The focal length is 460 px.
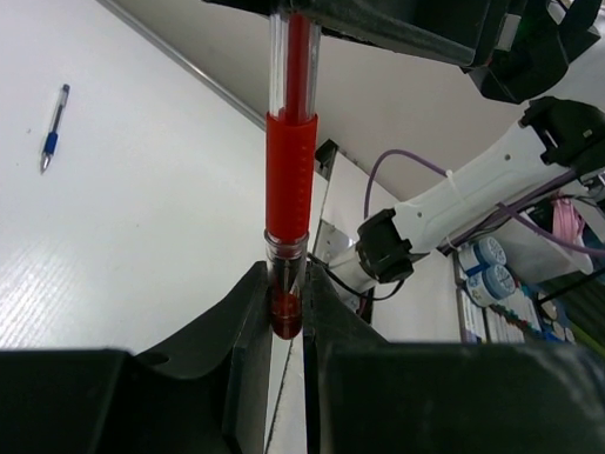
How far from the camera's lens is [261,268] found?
0.136 metres

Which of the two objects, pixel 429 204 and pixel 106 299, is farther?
pixel 429 204

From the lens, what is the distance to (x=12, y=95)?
20.41 inches

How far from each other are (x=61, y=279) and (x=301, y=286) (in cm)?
40.7

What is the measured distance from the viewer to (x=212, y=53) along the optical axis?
818mm

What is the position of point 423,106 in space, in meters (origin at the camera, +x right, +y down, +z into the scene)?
(0.217, -0.216, 0.819)

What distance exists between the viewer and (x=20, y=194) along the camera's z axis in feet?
1.536

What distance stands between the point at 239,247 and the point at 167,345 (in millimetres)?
543

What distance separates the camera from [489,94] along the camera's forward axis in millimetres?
256

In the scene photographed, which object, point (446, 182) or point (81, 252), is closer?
point (81, 252)

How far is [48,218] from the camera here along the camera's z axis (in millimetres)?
475

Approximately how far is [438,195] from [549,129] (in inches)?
5.28

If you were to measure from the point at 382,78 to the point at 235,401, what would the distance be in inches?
31.55

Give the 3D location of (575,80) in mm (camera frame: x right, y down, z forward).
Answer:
(190, -102, 314)

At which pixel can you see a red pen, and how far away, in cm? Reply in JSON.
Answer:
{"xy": [289, 168], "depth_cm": 9.4}

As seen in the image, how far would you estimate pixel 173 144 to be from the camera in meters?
0.640

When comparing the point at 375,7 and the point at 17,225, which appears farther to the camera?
the point at 17,225

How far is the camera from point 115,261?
49.9 cm
